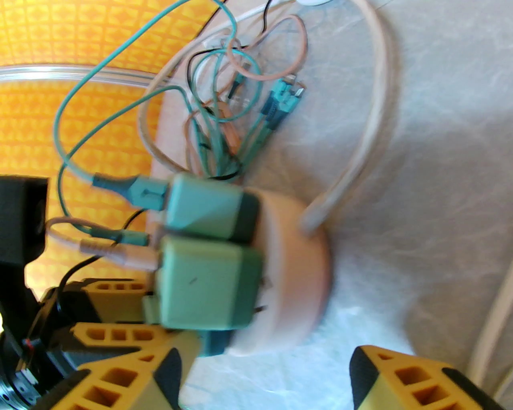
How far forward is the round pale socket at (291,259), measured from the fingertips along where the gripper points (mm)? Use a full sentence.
In the pointing direction, the distance still to close between the jaws and the round pale socket at (291,259) is 40 millimetres.
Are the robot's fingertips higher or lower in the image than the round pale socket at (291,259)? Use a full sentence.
The robot's fingertips are lower in the image.
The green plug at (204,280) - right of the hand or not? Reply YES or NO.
NO.
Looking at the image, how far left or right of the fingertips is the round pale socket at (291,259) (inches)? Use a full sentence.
Lining my fingers up with the round pale socket at (291,259) takes a sideways move of 0.5 inches to the right.
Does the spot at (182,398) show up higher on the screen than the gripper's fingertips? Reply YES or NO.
NO.
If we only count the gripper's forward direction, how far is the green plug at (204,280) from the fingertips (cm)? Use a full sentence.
The axial distance from the jaws to the green plug at (204,280) is 2.9 centimetres.
